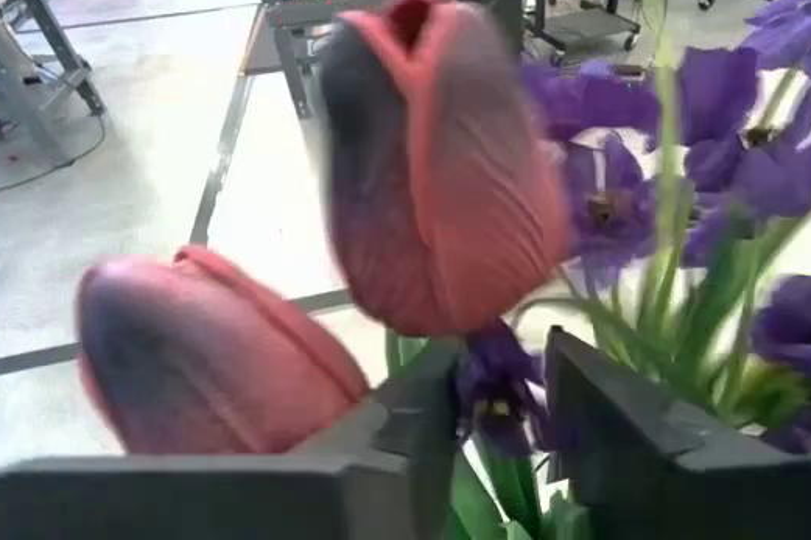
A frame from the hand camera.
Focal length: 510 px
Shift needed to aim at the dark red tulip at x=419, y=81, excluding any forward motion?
The alignment correction needed for the dark red tulip at x=419, y=81 in the gripper frame is 1.7 cm to the left and 5.5 cm up.

